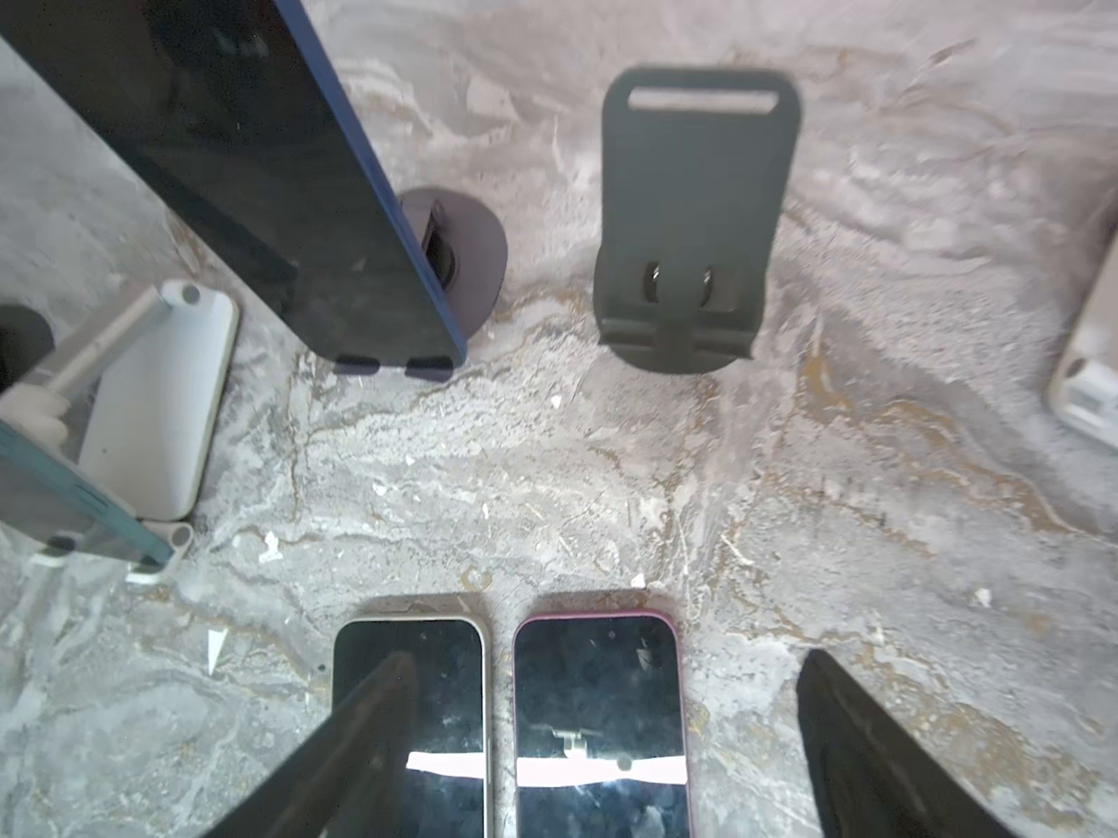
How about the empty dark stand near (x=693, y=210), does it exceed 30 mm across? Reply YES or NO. YES
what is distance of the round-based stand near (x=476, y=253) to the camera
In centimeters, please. The round-based stand near (x=476, y=253) sits about 24 cm away.
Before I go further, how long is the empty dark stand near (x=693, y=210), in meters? It comes to about 0.12 m.
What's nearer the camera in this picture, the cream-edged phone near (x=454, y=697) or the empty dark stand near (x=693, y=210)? It looks like the empty dark stand is nearer.
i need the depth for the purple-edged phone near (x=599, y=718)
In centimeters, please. 19 cm.
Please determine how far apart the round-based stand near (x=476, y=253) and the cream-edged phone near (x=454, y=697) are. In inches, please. About 8 in apart.
